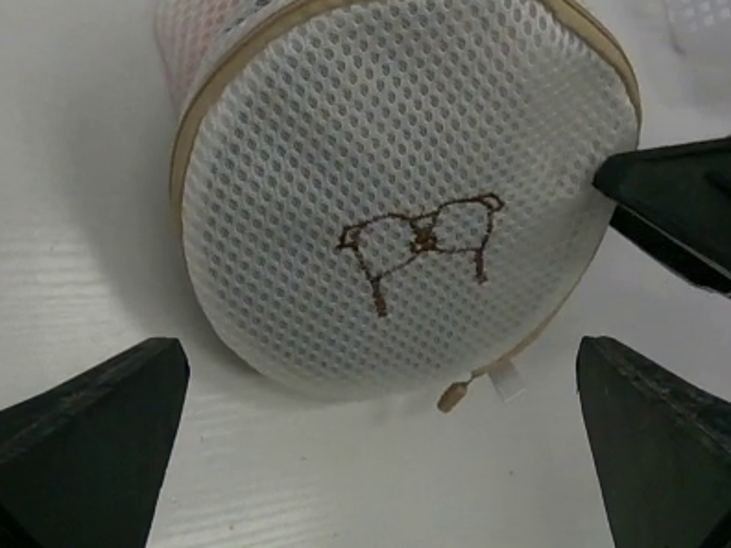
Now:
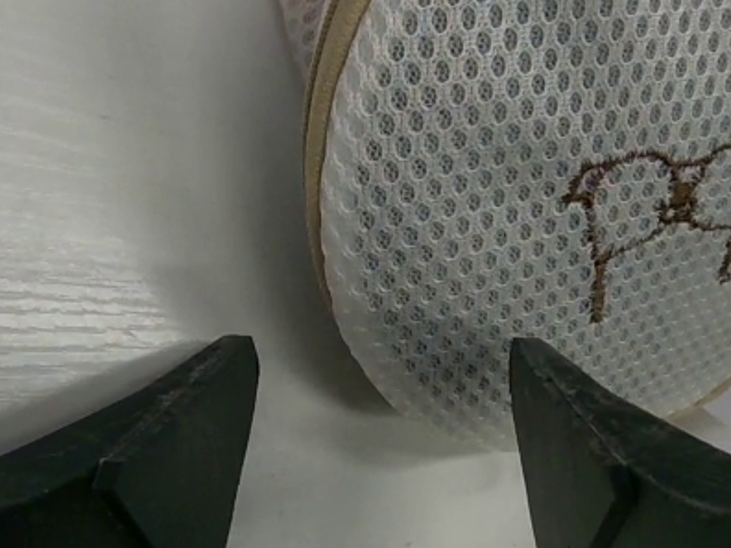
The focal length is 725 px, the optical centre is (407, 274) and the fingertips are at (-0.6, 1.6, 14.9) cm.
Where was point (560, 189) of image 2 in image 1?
[332, 242]
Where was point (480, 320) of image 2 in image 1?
[298, 321]
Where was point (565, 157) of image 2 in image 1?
[330, 224]
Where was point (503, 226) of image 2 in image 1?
[299, 267]
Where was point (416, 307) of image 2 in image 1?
[254, 317]
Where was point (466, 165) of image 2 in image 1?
[265, 237]
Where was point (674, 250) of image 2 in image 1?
[431, 267]
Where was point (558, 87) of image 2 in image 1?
[314, 187]
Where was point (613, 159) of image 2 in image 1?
[364, 221]
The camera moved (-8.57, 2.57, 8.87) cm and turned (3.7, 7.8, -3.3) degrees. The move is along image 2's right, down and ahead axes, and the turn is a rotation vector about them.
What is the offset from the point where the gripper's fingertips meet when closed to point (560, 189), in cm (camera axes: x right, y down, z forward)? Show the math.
Same point in image 1: (332, 242)
Lens distortion: small
With the camera's turn undone = (332, 242) rotated by (-3.7, -7.8, 3.3) degrees = (231, 281)
Disparity in x = 231 - 560 = -329 px
Pixels from centre = 231 - 407 = -176 px
Depth = (focal length * move right - pixels from centre * move ahead) / disparity = (725 * (-8.57) - (-176) * 8.87) / (-329) = (-6213.25 - (-1561.12)) / (-329) = -4652.13 / (-329) = 14.1 cm
Right of the camera = (x - centre x) * depth / focal length = (560 - 407) * 14.1 / 725 = 3.0 cm
Down from the camera = (y - centre y) * depth / focal length = (189 - 274) * 14.1 / 725 = -1.7 cm
From the fingertips = (right, down, depth) - fingertips = (3.0, -1.7, 14.1) - (-0.6, 1.6, 14.9) = (3.6, -3.3, -0.8) cm
Between the fingers? no
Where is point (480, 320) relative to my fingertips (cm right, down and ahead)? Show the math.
Same point in image 1: (298, 321)
Lens distortion: small
With the camera's turn undone = (298, 321) rotated by (-3.7, -7.8, 3.3) degrees = (189, 361)
Disparity in x = 189 - 480 = -291 px
Pixels from centre = 189 - 407 = -218 px
Depth = (focal length * move right - pixels from centre * move ahead) / disparity = (725 * (-8.57) - (-218) * 8.87) / (-291) = (-6213.25 - (-1933.66)) / (-291) = -4279.59 / (-291) = 14.7 cm
Right of the camera = (x - centre x) * depth / focal length = (480 - 407) * 14.7 / 725 = 1.5 cm
Down from the camera = (y - centre y) * depth / focal length = (320 - 274) * 14.7 / 725 = 0.9 cm
From the fingertips = (right, down, depth) - fingertips = (1.5, 0.9, 14.7) - (-0.6, 1.6, 14.9) = (2.1, -0.7, -0.2) cm
Between the fingers? maybe
